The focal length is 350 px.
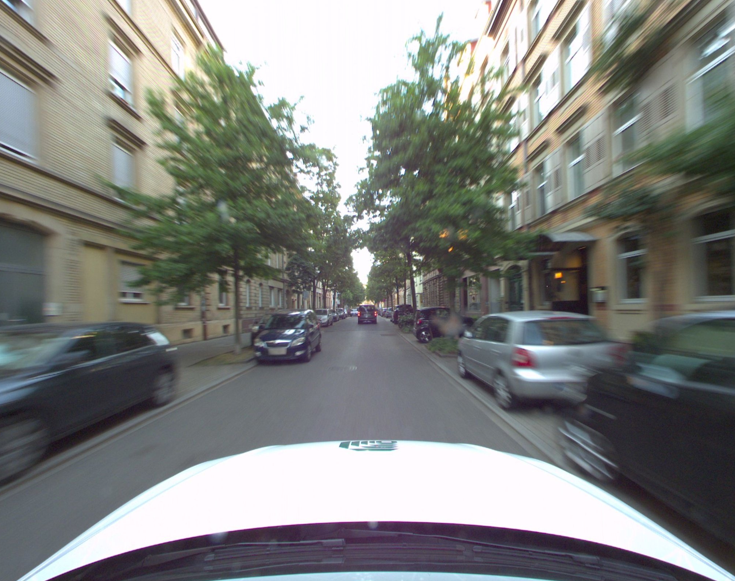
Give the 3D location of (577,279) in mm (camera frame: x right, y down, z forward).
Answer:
(7090, -332, 12047)

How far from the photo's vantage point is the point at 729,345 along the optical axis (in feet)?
6.74

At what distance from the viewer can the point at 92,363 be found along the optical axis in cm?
433

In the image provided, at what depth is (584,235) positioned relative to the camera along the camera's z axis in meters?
10.6

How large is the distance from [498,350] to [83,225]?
468 inches

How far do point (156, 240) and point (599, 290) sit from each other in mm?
12901

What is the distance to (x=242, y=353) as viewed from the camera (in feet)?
40.5

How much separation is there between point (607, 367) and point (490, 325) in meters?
3.55

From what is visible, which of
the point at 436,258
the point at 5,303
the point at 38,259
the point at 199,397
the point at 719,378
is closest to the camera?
the point at 719,378

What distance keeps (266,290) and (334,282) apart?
1857 centimetres

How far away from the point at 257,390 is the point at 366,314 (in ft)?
89.2

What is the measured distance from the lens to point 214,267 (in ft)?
32.9

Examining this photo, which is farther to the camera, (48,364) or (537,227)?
(537,227)

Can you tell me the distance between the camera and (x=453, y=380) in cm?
757

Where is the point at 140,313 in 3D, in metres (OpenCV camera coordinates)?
(-8.46, 0.86, 13.03)

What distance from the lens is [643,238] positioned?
8.61m

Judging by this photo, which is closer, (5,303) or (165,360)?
(165,360)

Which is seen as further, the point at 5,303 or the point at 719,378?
the point at 5,303

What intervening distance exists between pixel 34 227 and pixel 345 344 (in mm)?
10857

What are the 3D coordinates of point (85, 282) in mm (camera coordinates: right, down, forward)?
(-8501, -235, 10579)

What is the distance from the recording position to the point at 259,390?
6890mm

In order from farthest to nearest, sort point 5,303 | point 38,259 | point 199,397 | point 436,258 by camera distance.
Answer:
point 436,258
point 38,259
point 5,303
point 199,397

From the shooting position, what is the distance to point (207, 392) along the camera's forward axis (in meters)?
7.05
